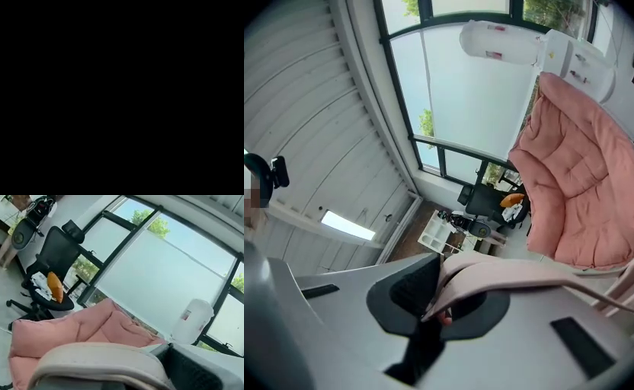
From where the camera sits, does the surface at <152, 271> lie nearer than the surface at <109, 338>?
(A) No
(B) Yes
A
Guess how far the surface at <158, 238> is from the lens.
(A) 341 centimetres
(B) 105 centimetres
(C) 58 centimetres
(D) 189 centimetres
D
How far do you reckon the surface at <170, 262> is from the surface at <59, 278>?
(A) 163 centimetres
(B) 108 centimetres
A
